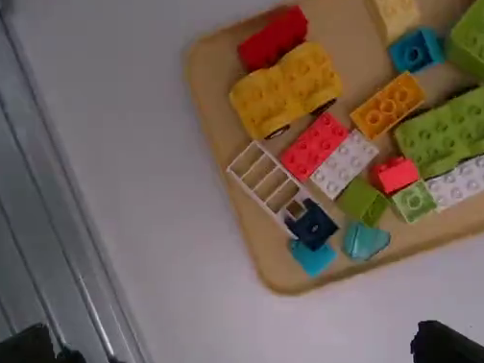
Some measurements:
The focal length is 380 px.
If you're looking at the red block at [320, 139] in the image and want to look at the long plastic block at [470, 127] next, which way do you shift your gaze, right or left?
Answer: right
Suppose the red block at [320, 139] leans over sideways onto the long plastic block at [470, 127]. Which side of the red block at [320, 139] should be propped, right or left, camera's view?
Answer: right
